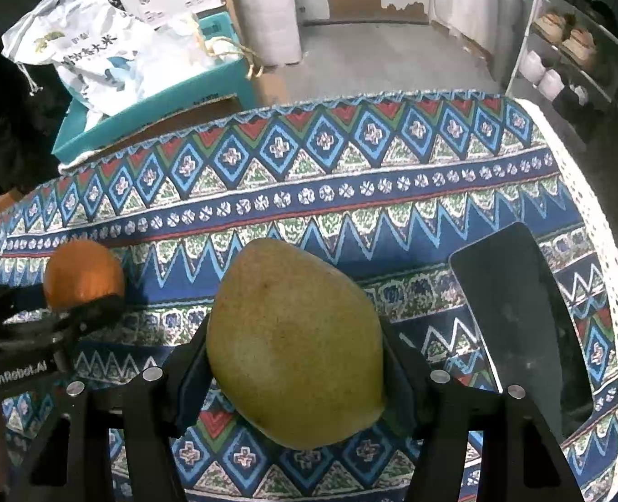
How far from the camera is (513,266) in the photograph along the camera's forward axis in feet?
0.49

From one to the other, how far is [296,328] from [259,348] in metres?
0.01

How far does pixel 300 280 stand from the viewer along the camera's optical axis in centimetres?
9.2

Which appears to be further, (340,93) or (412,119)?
(340,93)

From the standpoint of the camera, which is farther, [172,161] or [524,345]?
[172,161]

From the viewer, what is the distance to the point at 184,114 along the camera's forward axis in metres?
0.35

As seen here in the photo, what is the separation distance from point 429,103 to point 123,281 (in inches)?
10.53

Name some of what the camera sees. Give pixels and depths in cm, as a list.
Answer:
- desk [399, 192]: 18.8 cm
- pear [296, 342]: 8.1 cm

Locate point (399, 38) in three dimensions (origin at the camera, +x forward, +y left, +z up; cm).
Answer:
(99.7, -44.1, 99.8)

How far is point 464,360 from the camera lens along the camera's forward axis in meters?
0.14

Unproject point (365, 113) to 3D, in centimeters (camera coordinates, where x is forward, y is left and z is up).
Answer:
(19.7, -4.5, 10.7)

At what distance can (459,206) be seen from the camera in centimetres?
17.9

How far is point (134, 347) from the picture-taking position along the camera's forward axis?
16.0cm

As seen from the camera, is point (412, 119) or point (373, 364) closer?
point (373, 364)

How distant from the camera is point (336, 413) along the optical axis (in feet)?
0.26

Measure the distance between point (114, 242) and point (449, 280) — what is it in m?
0.25

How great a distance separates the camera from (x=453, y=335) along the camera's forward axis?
14.8cm

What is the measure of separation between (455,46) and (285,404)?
155.9cm
